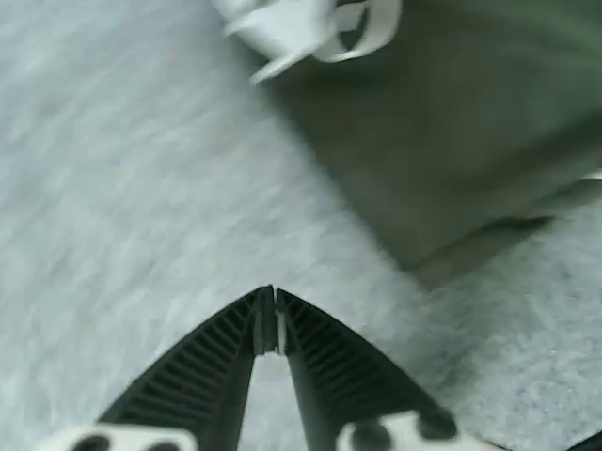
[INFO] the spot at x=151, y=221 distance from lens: 19.9 cm
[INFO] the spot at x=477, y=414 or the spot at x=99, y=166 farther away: the spot at x=477, y=414
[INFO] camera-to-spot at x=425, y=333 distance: 21.8 cm
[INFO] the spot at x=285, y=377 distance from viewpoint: 22.7 cm
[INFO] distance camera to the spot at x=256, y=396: 23.0 cm
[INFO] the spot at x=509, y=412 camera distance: 23.0 cm
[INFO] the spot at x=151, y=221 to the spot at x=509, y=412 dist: 21.2 cm
